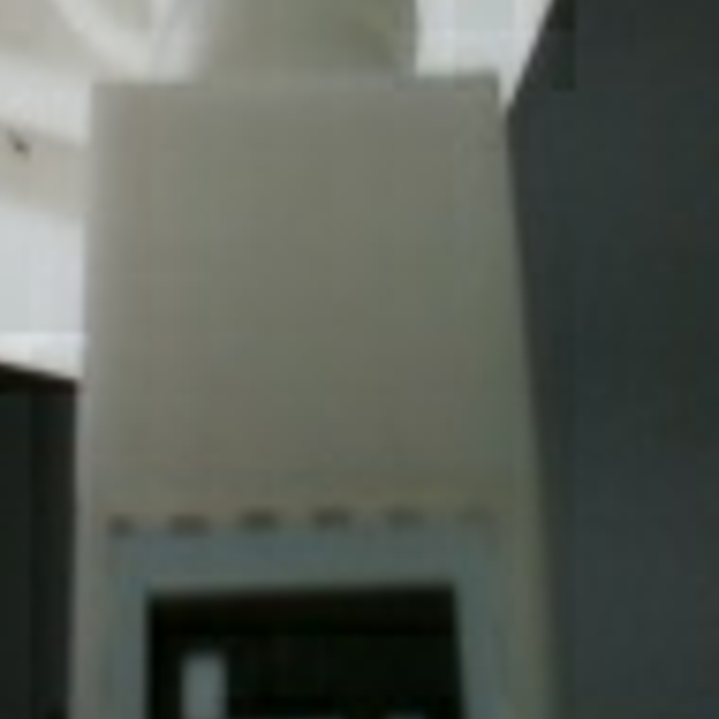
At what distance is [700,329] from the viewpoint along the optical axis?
0.725ft

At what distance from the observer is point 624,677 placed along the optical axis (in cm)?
27.8

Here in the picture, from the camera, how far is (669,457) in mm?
238

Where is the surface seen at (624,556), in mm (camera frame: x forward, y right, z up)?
(253, 53, -22)

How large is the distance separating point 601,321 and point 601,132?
28 mm

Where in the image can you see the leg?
(291, 503)

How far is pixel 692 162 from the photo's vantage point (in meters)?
0.200

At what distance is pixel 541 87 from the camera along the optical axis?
188 mm

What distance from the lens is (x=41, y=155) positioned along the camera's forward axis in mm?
141

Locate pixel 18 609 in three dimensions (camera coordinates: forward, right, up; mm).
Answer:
(236, -68, -28)

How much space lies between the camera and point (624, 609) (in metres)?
0.264

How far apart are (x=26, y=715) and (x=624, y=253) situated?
0.444 ft

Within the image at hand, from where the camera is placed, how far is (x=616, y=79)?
18.9 centimetres
